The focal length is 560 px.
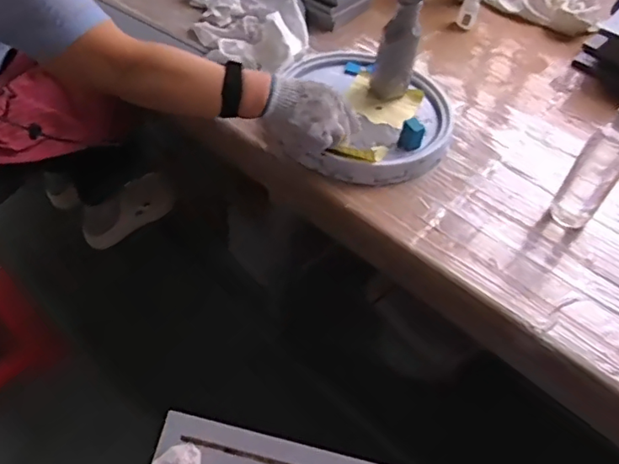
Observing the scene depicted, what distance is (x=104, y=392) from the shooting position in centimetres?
145.0

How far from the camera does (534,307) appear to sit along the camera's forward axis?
2.472 ft

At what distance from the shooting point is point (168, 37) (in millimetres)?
1025

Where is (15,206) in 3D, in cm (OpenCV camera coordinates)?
(-82.3, -6.9, 148.7)

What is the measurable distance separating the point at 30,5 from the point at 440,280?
654 millimetres

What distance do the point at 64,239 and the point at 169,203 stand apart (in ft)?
0.992

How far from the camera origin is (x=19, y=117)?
0.948 metres

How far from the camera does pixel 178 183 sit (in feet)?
5.294

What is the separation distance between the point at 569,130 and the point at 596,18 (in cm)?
37.1

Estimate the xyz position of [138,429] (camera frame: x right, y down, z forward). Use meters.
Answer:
(-0.439, 0.501, 1.440)

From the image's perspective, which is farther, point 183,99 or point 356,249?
point 356,249

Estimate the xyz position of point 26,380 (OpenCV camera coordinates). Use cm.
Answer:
(-66.0, 34.4, 127.9)

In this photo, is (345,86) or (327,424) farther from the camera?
(327,424)

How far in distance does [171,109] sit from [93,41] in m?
0.140

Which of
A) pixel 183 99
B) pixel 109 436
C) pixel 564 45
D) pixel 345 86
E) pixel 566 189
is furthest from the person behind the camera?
pixel 109 436

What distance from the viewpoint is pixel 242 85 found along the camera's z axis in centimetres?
75.4

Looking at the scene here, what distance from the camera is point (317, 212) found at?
0.871 meters

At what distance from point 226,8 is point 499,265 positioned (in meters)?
0.761

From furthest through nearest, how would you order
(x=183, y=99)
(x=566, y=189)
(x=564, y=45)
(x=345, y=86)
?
(x=564, y=45)
(x=345, y=86)
(x=566, y=189)
(x=183, y=99)

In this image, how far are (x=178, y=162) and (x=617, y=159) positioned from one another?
1.138 m

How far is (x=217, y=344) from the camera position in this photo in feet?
4.876

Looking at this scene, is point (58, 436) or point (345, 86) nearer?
point (345, 86)

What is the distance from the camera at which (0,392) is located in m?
1.273
